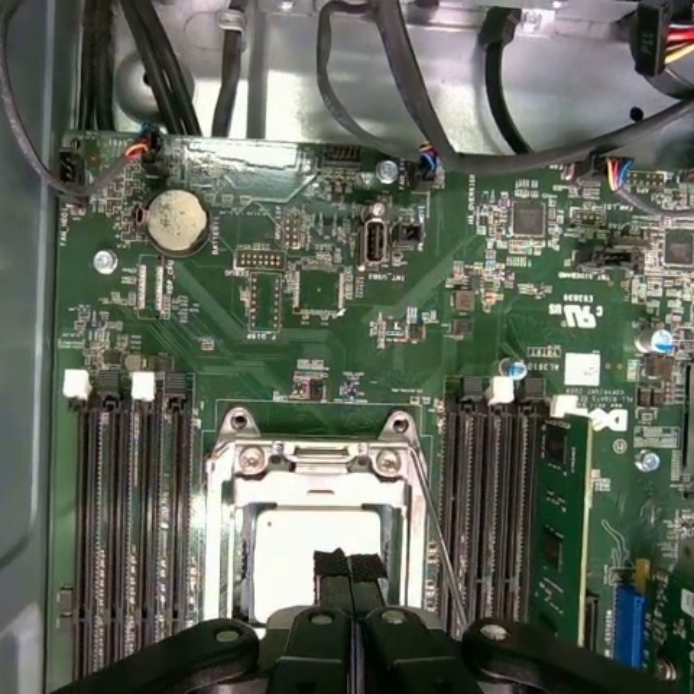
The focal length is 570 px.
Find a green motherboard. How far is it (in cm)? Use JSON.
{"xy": [304, 321], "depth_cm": 19.7}
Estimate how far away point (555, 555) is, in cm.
18.4
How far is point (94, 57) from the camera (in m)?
0.20
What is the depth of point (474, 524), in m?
0.20
